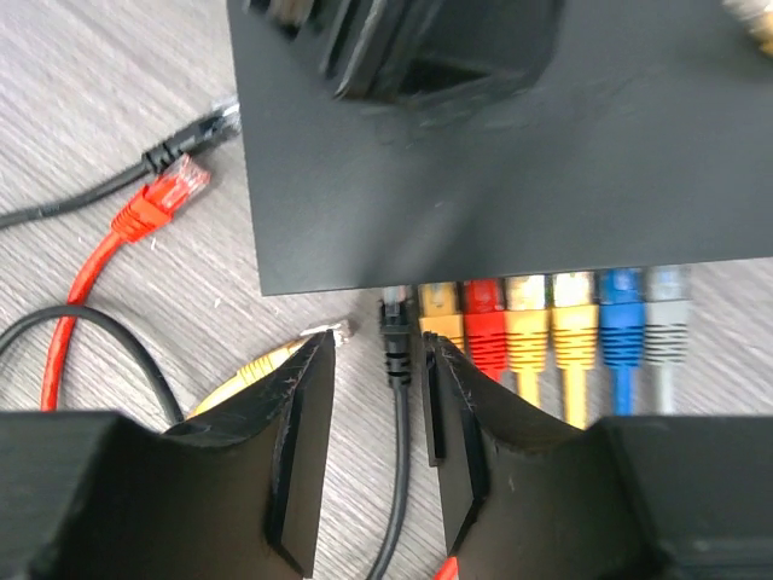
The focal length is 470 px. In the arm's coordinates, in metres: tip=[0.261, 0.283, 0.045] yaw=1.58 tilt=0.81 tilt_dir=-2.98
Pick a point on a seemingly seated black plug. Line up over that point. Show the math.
Seemingly seated black plug: at (396, 324)
Where the gripper would land: (387, 337)
Offset right in the image ≈ 0.003 m
Offset up in the image ≈ 0.005 m
Image right, in the arm's axes = (cos(yaw), sin(yaw)) = (cos(1.58), sin(1.58)) = (-0.009, 1.000)
Image up, in the arm's axes = (-sin(yaw), cos(yaw)) = (-1.000, -0.009)
Move = offset right × image right + offset up × image up = 0.003 × (-0.009, 1.000) + 0.005 × (-1.000, -0.009) = (-0.005, 0.003) m
New position = tip + move = (0.261, 0.283) + (-0.005, 0.003) = (0.256, 0.286) m
Distance to move = √((-0.005)² + 0.003²) = 0.006 m
Lined up already (within 0.02 m)? 0.006 < 0.02, so yes
